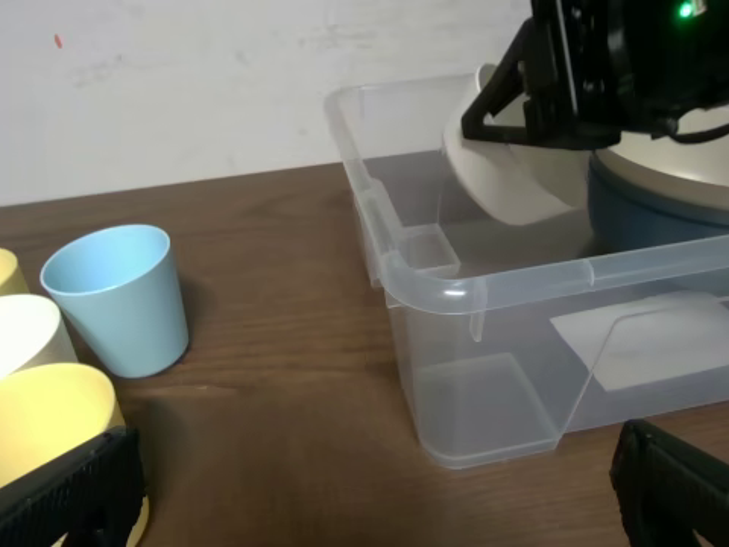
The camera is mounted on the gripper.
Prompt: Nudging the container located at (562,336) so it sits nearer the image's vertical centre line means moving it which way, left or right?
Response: left

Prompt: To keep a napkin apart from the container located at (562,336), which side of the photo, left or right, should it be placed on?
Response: left

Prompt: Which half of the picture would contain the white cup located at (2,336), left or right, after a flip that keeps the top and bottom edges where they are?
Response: right

